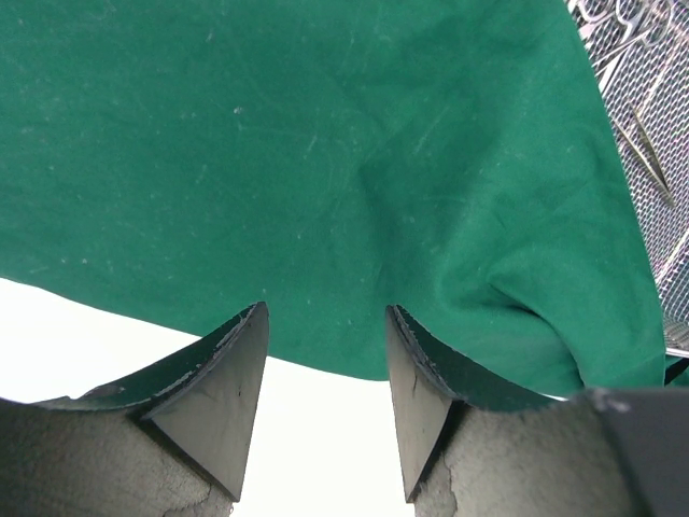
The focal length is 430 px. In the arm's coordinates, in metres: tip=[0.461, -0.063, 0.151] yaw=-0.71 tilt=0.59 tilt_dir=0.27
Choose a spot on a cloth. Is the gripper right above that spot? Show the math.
Cloth: at (334, 161)
Where the gripper would land: (265, 216)
Error right in the image ~ 0.041 m
Error up in the image ~ 0.032 m
Image right, in the arm's axes = (cos(yaw), sin(yaw)) = (cos(-0.71), sin(-0.71)) = (0.758, -0.652)
Image up, in the arm's axes = (-sin(yaw), cos(yaw)) = (0.652, 0.758)
Move = error right * image right + error up * image up = 0.041 * (0.758, -0.652) + 0.032 * (0.652, 0.758) = (0.052, -0.002) m
Goal = tip + move = (0.461, -0.063) + (0.052, -0.002) = (0.513, -0.065) m
Distance to move = sqrt(0.052**2 + (-0.002)**2) = 0.052 m
Lined up (within 0.02 m)? 0.052 >= 0.02, so no
